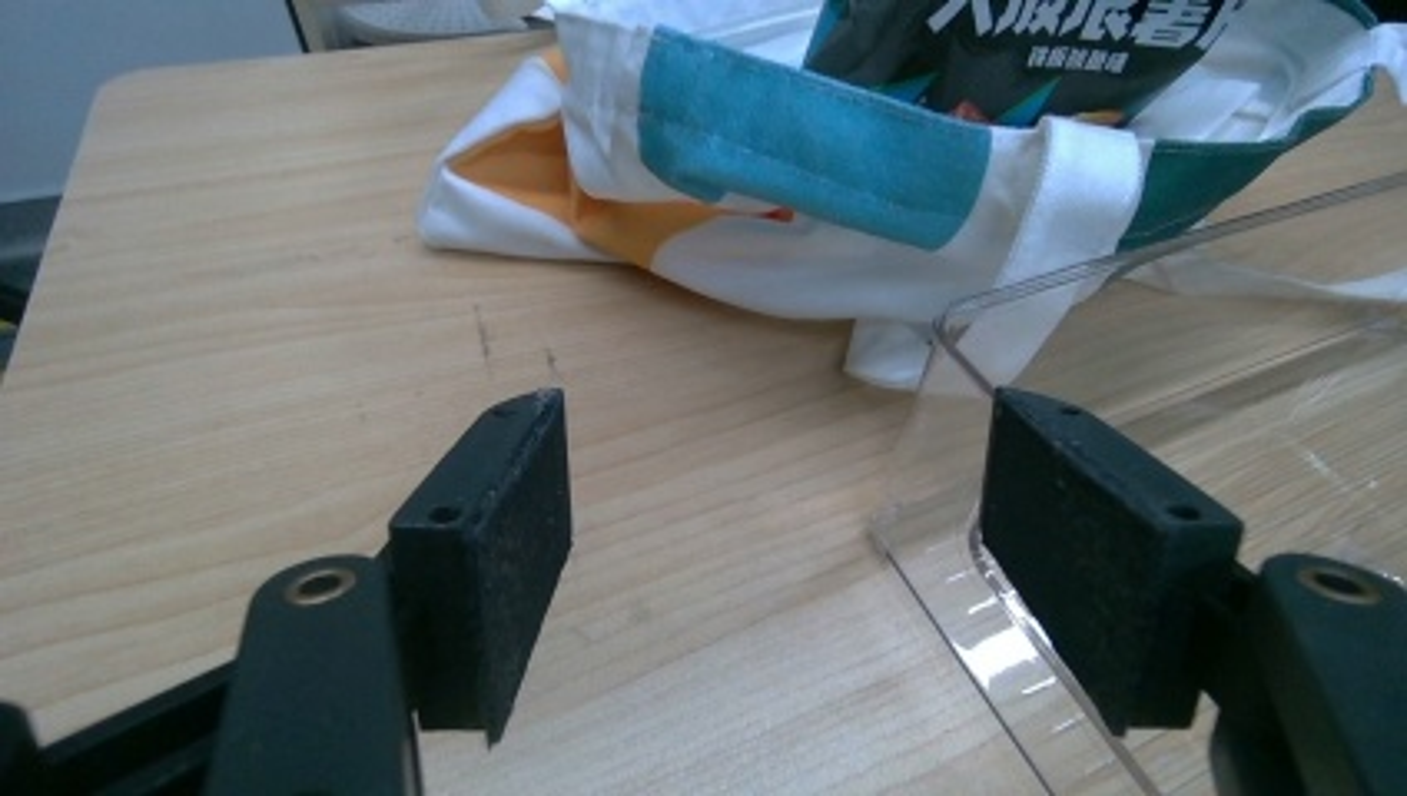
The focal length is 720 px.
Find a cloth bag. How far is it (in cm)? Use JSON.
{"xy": [662, 154], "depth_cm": 19.5}
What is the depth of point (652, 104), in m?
0.19
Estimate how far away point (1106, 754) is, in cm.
17.5
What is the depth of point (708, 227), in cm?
23.4
